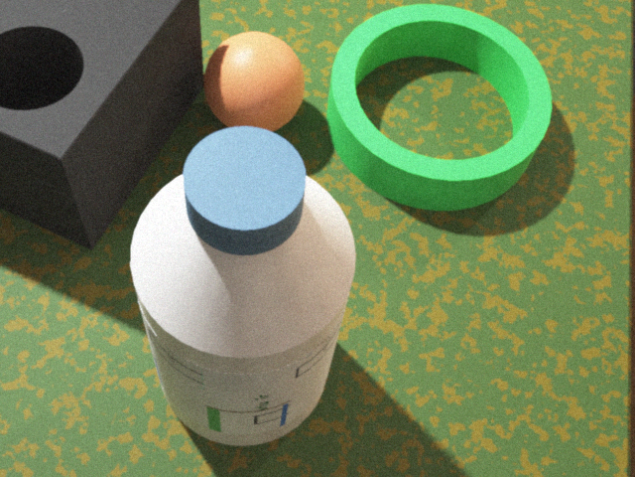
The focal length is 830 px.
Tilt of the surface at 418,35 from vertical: 0 deg
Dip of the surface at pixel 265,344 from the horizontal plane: 54 deg
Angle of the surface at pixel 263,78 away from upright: 55 deg
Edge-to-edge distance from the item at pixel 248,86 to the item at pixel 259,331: 0.063 m
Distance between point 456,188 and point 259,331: 0.148 m
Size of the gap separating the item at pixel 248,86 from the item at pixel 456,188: 0.012 m
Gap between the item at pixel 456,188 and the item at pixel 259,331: 0.063 m
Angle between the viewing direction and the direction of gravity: 29 deg
